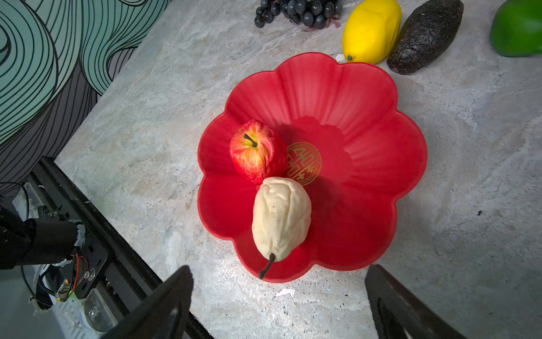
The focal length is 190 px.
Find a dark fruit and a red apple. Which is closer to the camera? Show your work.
Dark fruit: pixel (307, 18), depth ≈ 30.8 cm
Red apple: pixel (257, 145), depth ≈ 20.7 cm
Compare the depths: 20.7 < 30.8
Closer to the camera: red apple
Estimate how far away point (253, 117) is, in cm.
28.4
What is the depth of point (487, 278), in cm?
16.7
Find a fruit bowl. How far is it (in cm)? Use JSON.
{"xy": [358, 147], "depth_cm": 23.3}
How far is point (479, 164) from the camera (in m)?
0.197
